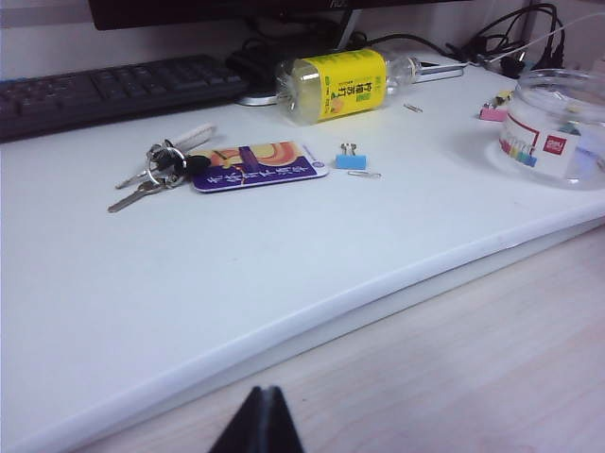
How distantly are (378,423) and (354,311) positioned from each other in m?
0.063

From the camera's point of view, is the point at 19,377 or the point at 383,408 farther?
the point at 383,408

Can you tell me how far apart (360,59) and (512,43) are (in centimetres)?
46.7

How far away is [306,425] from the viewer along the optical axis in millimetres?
242

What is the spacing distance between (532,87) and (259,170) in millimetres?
236

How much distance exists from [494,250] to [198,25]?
1.509 ft

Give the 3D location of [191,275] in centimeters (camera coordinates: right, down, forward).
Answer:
(-7.1, 2.8, 25.6)

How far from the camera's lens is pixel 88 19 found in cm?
49.1

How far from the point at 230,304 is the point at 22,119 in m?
0.302

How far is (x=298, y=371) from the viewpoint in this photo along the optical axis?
270 millimetres

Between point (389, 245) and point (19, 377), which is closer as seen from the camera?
point (19, 377)

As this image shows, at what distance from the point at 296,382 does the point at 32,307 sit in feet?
0.505

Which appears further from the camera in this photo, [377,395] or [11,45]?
[11,45]

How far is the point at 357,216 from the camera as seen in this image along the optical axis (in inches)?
12.20

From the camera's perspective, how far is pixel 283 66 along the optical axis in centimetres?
44.1

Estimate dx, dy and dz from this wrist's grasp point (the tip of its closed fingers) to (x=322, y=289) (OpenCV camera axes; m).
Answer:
(0.016, -0.002, 0.154)

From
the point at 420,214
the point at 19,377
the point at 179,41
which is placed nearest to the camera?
the point at 19,377

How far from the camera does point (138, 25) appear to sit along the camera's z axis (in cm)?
44.7

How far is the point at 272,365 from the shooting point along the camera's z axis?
10.67 inches

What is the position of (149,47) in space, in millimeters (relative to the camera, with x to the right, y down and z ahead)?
(-200, -225, 537)

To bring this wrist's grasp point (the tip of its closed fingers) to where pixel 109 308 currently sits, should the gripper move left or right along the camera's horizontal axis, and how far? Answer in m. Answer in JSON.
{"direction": "left", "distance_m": 0.100}

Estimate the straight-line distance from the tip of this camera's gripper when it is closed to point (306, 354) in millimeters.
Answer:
191

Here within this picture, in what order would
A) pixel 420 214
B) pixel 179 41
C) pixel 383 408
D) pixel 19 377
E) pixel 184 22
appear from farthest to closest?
pixel 179 41
pixel 184 22
pixel 420 214
pixel 383 408
pixel 19 377

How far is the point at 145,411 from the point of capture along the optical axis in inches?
8.15

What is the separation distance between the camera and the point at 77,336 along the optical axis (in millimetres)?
217

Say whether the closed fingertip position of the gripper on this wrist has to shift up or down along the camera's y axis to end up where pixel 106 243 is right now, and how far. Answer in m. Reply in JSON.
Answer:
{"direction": "up", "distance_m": 0.028}

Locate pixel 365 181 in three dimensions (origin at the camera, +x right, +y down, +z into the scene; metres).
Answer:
(0.045, -0.038, 0.350)
